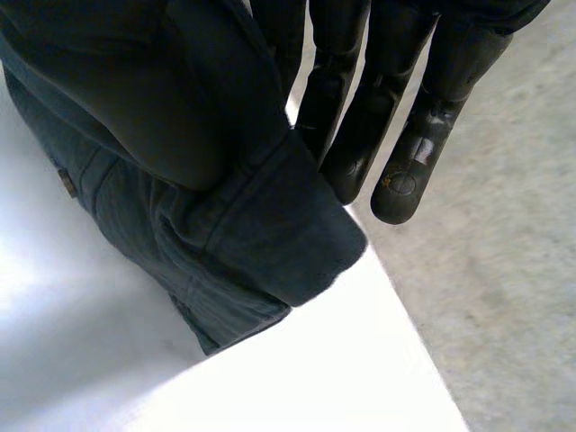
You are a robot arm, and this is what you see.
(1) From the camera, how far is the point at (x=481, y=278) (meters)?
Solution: About 0.632 meters from the camera.
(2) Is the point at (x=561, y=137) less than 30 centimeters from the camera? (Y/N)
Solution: N
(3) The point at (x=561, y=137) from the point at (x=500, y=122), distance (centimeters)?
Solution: Just about 8.8 centimeters.
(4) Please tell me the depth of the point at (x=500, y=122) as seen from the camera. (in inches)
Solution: Somewhere near 23.4 inches.
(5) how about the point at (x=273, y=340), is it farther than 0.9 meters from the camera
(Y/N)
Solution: N
